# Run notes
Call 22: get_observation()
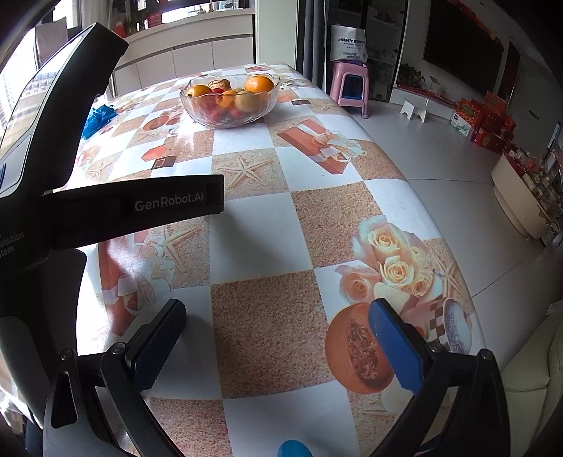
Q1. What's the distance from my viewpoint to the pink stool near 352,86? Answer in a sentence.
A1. Measured from the camera, the pink stool near 352,86 is 129.3 centimetres away.

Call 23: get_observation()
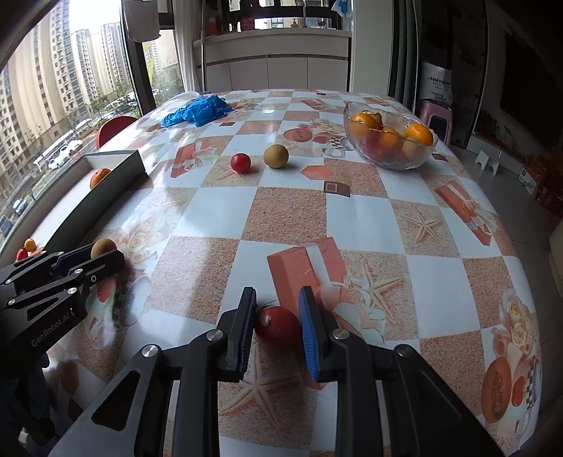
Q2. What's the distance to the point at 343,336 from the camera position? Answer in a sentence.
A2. The point at 343,336 sits 7.4 centimetres from the camera.

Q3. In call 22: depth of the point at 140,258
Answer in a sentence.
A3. The camera is separated from the point at 140,258 by 13.0 centimetres.

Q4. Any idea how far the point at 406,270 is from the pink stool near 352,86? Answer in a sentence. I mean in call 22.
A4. Going straight from the point at 406,270 to the pink stool near 352,86 covers 176.2 centimetres.

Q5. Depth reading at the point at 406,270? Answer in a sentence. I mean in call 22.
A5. The point at 406,270 appears at a camera distance of 12.1 centimetres.

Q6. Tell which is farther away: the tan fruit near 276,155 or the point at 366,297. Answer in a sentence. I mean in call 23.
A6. Checking the tan fruit near 276,155 against the point at 366,297, the farther from the camera turns out to be the tan fruit near 276,155.

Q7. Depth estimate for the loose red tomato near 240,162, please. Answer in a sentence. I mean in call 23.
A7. The image puts the loose red tomato near 240,162 at a depth of 21.1 centimetres.

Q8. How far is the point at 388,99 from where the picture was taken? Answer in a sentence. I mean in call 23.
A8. Along the camera's viewing axis, the point at 388,99 is 46.1 centimetres out.

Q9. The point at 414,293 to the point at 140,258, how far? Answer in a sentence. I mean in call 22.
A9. The point at 140,258 lies at a distance from the point at 414,293 of about 18.3 centimetres.

